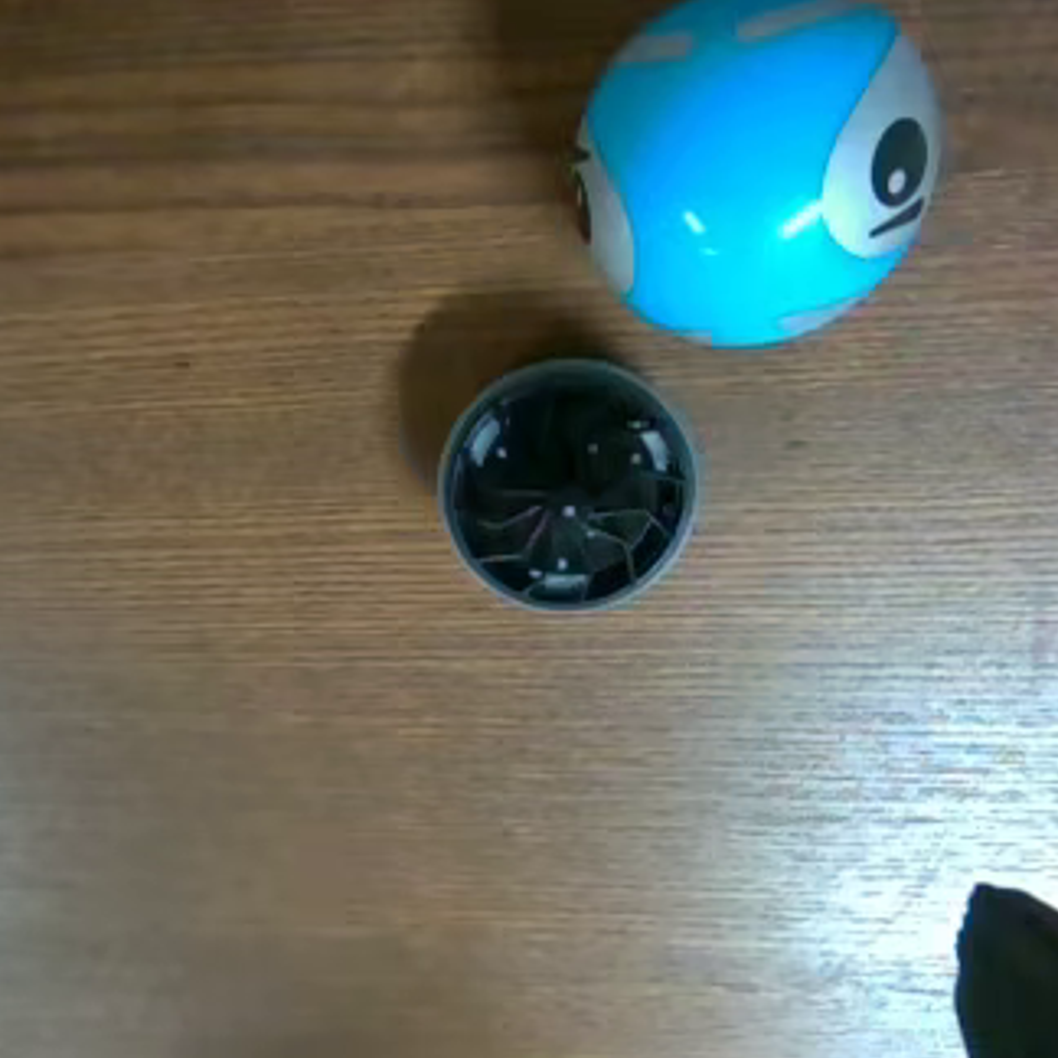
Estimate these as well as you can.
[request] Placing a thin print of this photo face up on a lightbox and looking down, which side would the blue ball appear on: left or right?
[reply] right
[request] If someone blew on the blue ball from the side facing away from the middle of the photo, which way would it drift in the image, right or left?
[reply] left
